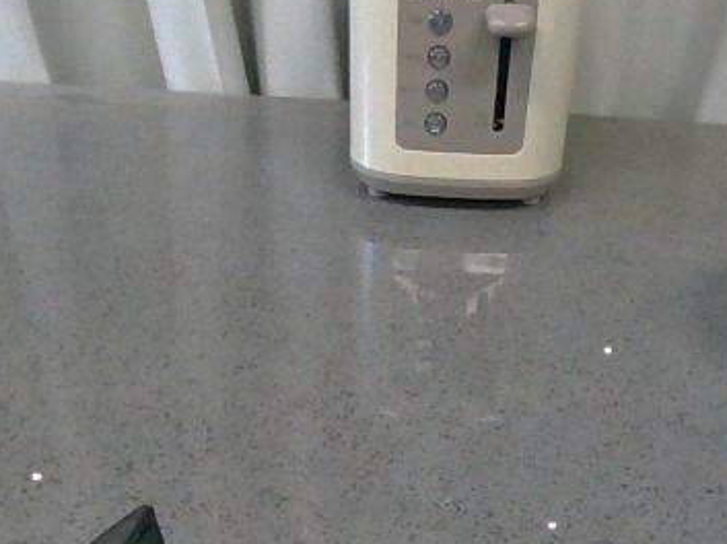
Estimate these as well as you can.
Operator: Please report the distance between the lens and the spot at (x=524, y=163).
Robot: I'd say 55.3 cm.
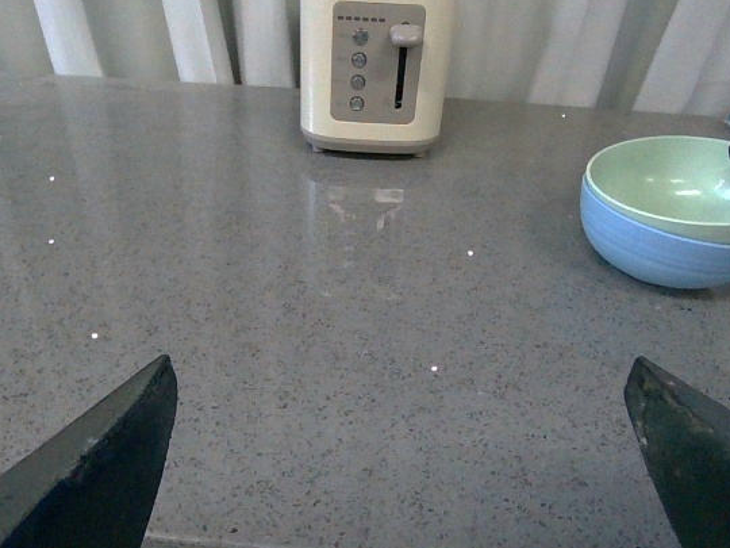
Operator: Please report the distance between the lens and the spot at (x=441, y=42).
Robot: I'd say 50.2 cm.
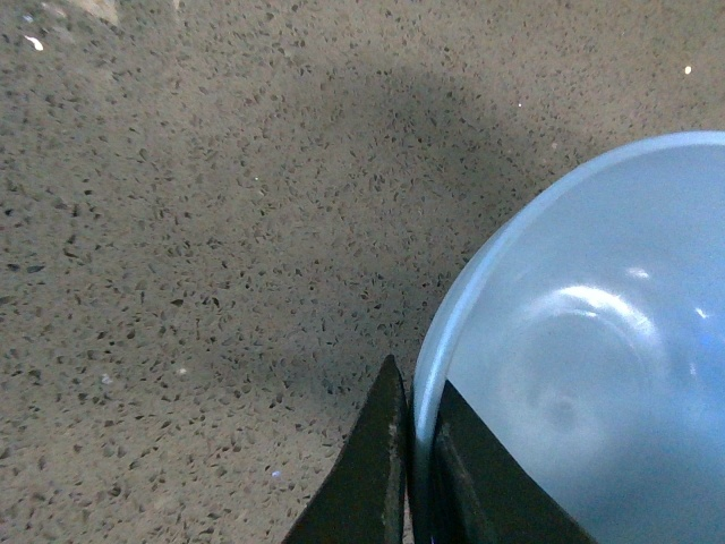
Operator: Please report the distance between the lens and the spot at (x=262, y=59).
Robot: I'd say 16.6 cm.
